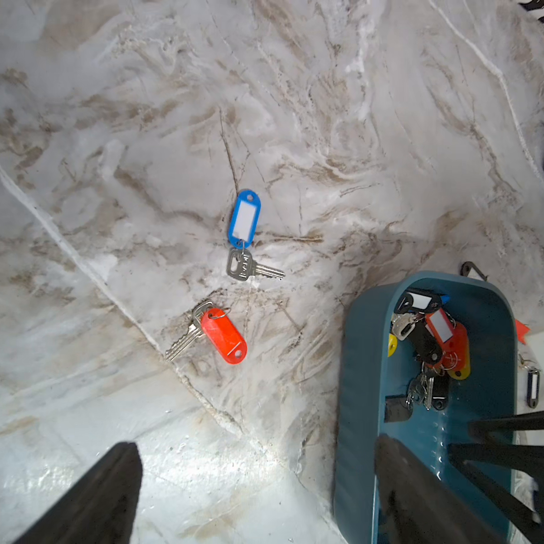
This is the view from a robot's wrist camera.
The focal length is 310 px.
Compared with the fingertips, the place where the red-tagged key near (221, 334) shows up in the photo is higher.
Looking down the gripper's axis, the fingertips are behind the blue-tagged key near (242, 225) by 18.0 cm.
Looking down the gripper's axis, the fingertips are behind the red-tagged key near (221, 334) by 13.3 cm.
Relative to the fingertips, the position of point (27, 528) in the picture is lower.
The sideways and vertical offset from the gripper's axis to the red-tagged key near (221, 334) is 2.9 cm left and 5.4 cm down.
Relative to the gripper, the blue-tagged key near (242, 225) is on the left.
